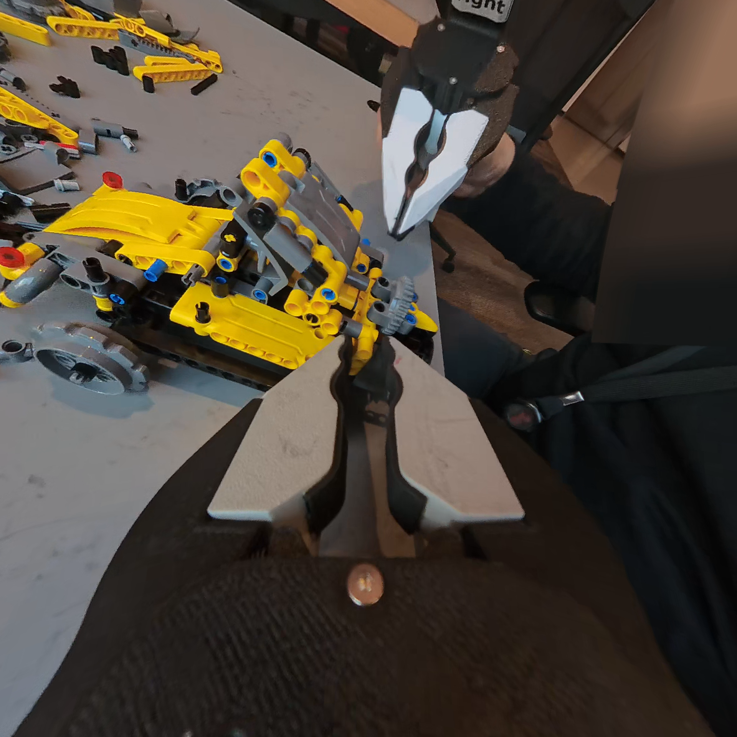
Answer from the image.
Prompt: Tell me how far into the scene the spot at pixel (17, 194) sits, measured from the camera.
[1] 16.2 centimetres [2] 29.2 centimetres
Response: [1] 16.2 centimetres

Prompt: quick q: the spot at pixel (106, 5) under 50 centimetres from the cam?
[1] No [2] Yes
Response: [2] Yes

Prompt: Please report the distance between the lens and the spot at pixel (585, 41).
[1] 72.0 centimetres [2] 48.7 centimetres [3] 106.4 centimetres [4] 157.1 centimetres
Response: [1] 72.0 centimetres

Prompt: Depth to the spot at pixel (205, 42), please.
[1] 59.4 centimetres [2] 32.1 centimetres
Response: [2] 32.1 centimetres

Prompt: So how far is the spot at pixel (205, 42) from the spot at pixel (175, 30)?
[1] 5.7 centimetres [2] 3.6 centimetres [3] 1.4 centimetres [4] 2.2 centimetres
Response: [1] 5.7 centimetres

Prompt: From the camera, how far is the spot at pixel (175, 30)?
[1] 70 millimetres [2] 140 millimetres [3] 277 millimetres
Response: [3] 277 millimetres

